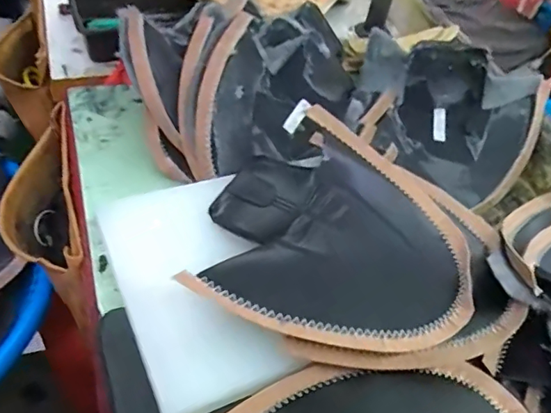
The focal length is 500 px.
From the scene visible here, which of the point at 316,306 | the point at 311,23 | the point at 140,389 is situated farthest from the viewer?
the point at 311,23

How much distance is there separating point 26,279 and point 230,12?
426 mm

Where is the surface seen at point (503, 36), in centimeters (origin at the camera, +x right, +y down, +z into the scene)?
(61.6, -46.0, 136.3)

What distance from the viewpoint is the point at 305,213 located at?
43.9 cm

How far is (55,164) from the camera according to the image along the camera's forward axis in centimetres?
64.8

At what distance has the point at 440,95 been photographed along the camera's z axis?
25.14 inches

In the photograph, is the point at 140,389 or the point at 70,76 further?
the point at 70,76

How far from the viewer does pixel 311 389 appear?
1.221 ft

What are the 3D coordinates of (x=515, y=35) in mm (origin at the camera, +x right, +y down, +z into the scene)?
(649, -463, 1362)

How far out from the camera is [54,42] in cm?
74.2

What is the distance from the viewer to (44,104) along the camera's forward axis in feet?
2.538

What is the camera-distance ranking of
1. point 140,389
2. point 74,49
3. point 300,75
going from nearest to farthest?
point 140,389
point 300,75
point 74,49

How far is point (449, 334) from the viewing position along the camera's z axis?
1.254ft

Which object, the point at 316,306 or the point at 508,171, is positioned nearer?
the point at 316,306

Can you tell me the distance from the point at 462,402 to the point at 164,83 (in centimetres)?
41.7

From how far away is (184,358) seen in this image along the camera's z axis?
0.358 metres

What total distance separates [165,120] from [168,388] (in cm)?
29.3

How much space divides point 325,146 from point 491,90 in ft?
0.955

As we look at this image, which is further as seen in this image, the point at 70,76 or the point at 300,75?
the point at 70,76

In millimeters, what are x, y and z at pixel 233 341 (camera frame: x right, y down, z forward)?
(-30, 96, 354)

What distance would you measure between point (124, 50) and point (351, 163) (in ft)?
0.997

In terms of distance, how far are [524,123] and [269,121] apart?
30.7 centimetres

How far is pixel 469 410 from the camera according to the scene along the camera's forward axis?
38.4 centimetres
